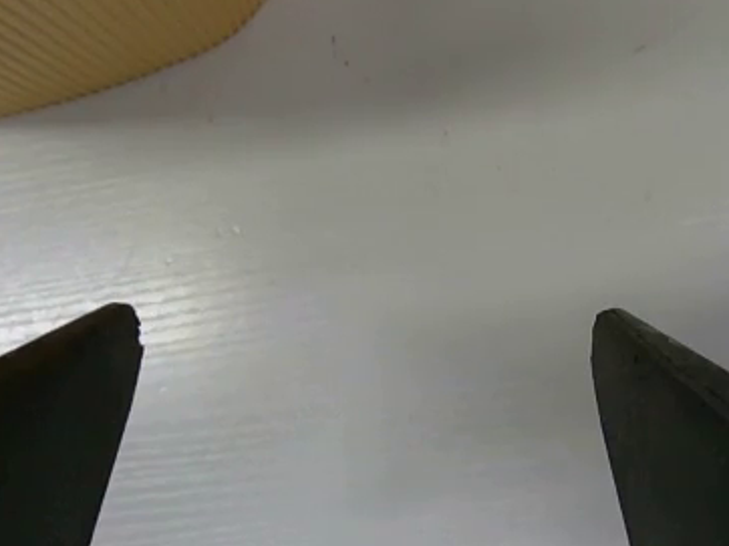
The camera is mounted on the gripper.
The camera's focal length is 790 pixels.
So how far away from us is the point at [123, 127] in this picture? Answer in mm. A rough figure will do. 314
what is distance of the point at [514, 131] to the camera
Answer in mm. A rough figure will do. 308
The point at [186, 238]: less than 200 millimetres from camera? no
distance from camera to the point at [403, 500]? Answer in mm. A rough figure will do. 303
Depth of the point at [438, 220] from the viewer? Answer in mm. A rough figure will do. 308
